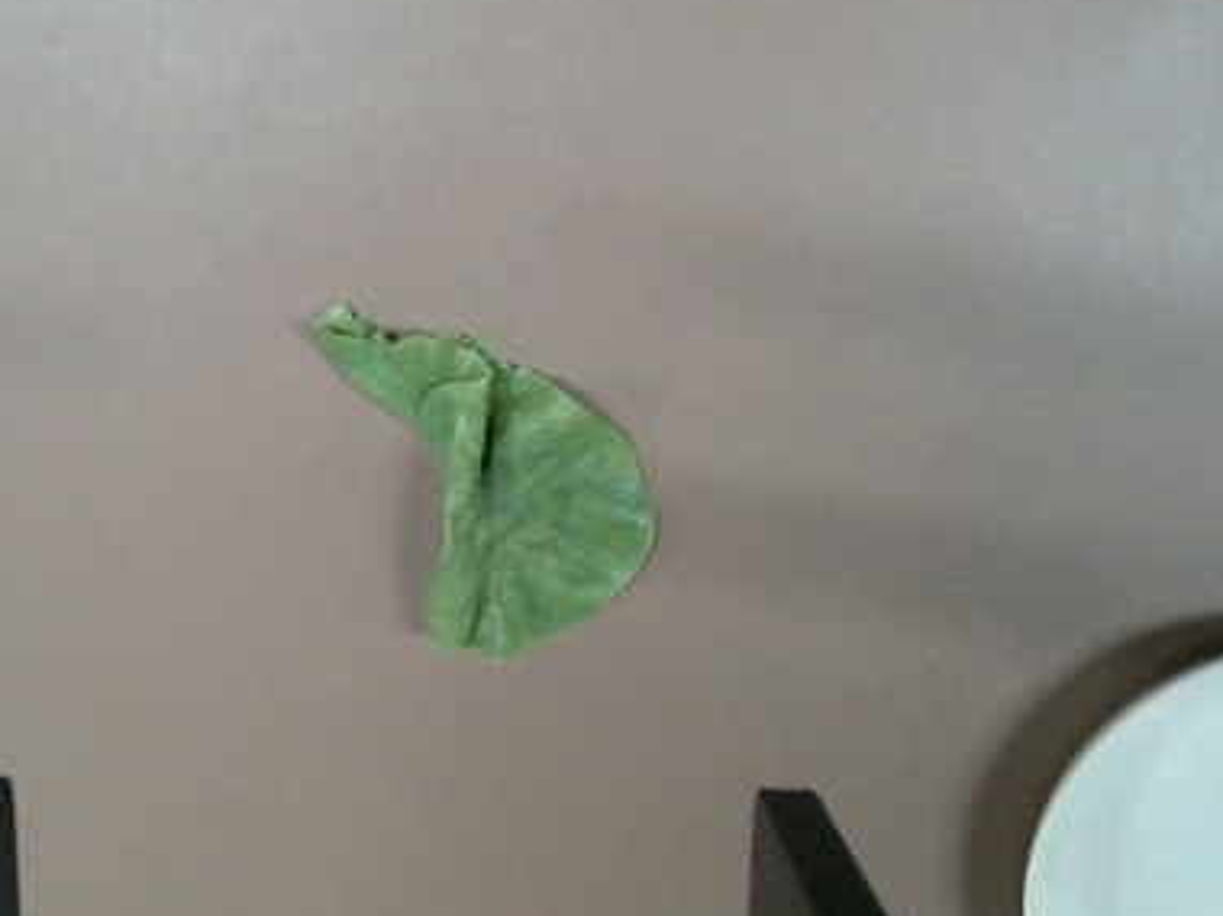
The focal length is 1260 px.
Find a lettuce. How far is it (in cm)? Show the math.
Pixel: (517, 495)
Edges: (450, 335), (566, 628)
Size in the image = √((566 - 450)² + (628 - 335)²) = 315 px
Physical size ≈ 12.0 cm
Depth = focal length · physical size / size in the image = 1260 · 12.0 / 315 = 48.0 cm
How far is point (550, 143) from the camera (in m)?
0.439
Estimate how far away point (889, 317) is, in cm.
44.4
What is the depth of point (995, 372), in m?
0.446
